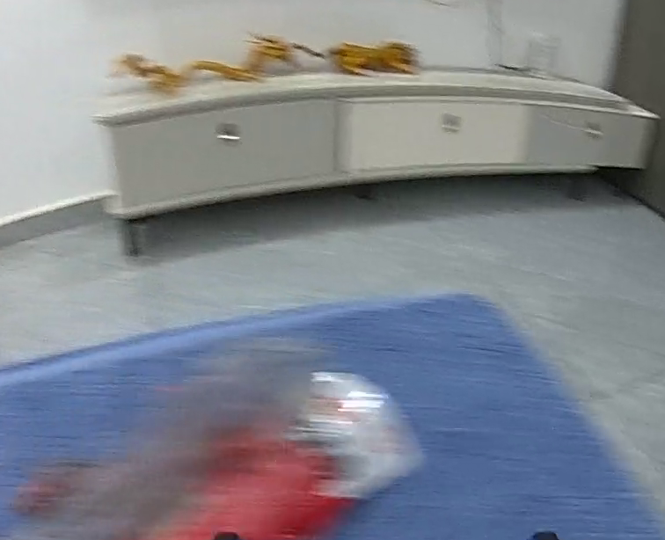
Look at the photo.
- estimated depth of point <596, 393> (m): 1.0
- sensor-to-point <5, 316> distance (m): 1.2
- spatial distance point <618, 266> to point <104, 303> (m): 1.4
